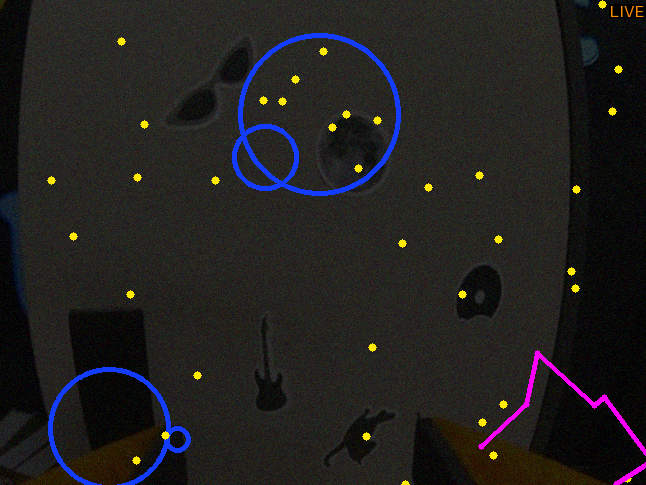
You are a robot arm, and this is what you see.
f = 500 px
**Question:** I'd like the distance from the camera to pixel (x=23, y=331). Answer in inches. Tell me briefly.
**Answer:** Pixel (x=23, y=331) is at a depth of 29.8 in.

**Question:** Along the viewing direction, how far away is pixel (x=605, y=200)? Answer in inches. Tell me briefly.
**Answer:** Relative to the camera, pixel (x=605, y=200) sits at a depth of 36.7 in.

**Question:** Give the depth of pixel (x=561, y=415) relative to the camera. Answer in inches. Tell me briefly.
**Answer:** The camera sees pixel (x=561, y=415) at a depth of 39.7 in.

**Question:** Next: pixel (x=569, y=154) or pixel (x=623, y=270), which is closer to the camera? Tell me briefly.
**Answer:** Between pixel (x=569, y=154) and pixel (x=623, y=270), the one more in the foreground is pixel (x=569, y=154).

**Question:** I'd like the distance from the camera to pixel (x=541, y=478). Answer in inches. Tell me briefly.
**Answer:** From the lens, pixel (x=541, y=478) is about 3.9 in away.

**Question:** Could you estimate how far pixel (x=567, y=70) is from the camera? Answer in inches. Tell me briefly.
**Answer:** Measured from the camera, pixel (x=567, y=70) is 12.9 in away.

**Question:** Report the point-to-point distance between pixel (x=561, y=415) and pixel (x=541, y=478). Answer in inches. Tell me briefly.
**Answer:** The vector from pixel (x=561, y=415) to pixel (x=541, y=478) has a length of 43.8 in.

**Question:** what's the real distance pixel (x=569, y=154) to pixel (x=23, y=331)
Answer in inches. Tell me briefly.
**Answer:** The distance of pixel (x=569, y=154) from pixel (x=23, y=331) is about 33.9 in.

